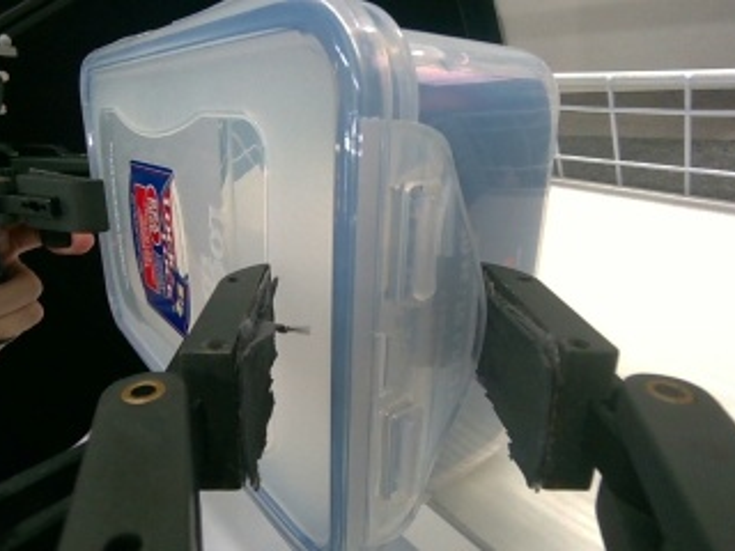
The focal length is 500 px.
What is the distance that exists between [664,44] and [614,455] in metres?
1.707

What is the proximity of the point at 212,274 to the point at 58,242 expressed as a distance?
0.186 meters

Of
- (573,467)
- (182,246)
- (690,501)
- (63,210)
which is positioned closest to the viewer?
(690,501)

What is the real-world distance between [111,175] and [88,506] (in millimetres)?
216

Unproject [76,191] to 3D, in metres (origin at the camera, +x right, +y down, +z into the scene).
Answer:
(-0.123, -0.036, 0.203)

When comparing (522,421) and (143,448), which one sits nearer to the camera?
(143,448)

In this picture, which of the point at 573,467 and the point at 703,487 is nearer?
the point at 703,487

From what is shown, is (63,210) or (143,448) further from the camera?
(63,210)

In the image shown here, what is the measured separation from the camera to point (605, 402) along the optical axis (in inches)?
2.89

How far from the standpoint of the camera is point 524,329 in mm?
81

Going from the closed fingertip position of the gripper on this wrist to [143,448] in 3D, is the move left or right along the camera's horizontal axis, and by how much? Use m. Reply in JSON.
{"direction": "left", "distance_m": 0.026}

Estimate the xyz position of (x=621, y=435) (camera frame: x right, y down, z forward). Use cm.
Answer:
(3.3, 2.1, 6.7)

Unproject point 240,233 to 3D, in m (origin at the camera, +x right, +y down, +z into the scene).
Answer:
(-0.033, -0.011, 0.128)

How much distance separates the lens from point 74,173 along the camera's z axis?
0.851 ft

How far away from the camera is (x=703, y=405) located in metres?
0.066

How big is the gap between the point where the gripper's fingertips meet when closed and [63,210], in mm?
164

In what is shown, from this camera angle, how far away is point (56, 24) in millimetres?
1029

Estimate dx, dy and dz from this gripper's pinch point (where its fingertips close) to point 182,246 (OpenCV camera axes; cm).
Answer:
(-6.8, -1.7, 6.3)

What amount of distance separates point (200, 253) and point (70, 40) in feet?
3.904

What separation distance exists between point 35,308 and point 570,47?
5.553 ft

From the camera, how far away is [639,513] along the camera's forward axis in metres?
0.064

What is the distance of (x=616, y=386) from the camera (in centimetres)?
7.3

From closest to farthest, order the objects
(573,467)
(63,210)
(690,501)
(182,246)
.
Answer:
(690,501), (573,467), (182,246), (63,210)

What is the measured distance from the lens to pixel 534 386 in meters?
0.079

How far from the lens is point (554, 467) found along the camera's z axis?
0.077 metres

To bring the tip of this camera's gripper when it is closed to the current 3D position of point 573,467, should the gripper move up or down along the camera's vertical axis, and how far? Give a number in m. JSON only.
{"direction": "down", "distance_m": 0.022}
